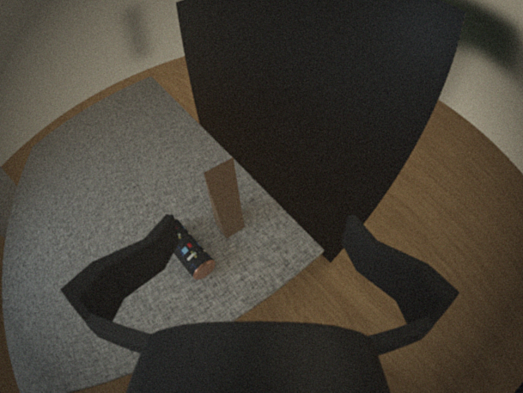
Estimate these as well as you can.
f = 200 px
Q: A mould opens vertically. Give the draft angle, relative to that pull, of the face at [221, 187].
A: About 0 degrees
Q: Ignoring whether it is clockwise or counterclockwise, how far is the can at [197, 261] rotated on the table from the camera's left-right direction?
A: About 43 degrees
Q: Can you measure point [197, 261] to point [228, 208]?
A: About 0.113 metres
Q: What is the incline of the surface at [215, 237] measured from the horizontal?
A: About 0 degrees
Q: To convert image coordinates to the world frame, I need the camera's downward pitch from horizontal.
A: About 54 degrees
